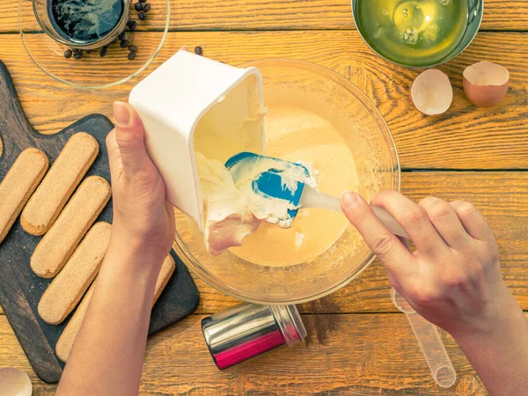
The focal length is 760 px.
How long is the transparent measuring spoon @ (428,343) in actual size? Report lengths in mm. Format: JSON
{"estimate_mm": 102}
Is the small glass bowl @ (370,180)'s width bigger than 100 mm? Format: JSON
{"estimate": true}
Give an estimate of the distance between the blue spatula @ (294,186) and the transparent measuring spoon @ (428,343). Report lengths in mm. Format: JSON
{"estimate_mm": 207}
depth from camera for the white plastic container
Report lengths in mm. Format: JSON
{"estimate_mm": 514}
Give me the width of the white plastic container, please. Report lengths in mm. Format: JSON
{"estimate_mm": 101}
